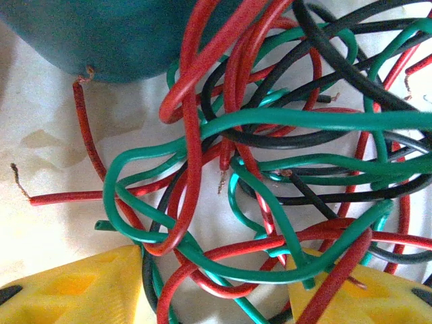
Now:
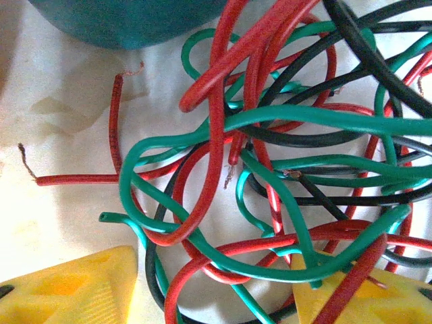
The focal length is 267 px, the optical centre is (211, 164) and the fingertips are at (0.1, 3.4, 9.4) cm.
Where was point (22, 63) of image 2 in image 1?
[13, 94]
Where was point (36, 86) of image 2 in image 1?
[28, 119]
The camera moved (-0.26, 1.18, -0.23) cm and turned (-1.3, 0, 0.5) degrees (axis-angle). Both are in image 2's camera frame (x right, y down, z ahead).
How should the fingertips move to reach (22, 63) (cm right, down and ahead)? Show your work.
Match in image 1: (13, 94)
Lens distortion: small
Corrected for the turn = (13, 94) rotated by (1.3, 0, -0.5) degrees = (11, 89)
Parallax in y = 89 − 63 = 26 px
Pixels from centre = 89 − 164 = -75 px
Depth = (focal length × move down − pixels from centre × move ahead) ÷ parallax = (267 × 1.18 − (-75) × (-0.23)) ÷ 26 = (315.06 − 17.25) ÷ 26 = 297.81 ÷ 26 = 11.5 cm
Right of the camera ≈ -8.3 cm
Down from the camera ≈ -4.4 cm
From the fingertips = (right, down, depth) − fingertips = (-8.3, -4.4, 11.5) − (0.1, 3.4, 9.4) = (-8.4, -7.8, 2.1) cm
Is that point where the fingertips would close? no
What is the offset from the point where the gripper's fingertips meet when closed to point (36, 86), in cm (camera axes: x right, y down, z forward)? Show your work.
Match in image 1: (28, 119)
Lens distortion: small
Corrected for the turn = (28, 119) rotated by (1.3, 0, -0.5) degrees = (27, 114)
Parallax in y = 114 − 86 = 28 px
Pixels from centre = 114 − 164 = -50 px
Depth = (focal length × move down − pixels from centre × move ahead) ÷ parallax = (267 × 1.18 − (-50) × (-0.23)) ÷ 28 = (315.06 − 11.5) ÷ 28 = 303.56 ÷ 28 = 10.8 cm
Right of the camera ≈ -7.2 cm
Down from the camera ≈ -3.2 cm
From the fingertips = (right, down, depth) − fingertips = (-7.2, -3.2, 10.8) − (0.1, 3.4, 9.4) = (-7.3, -6.6, 1.4) cm
Is that point where the fingertips would close? no
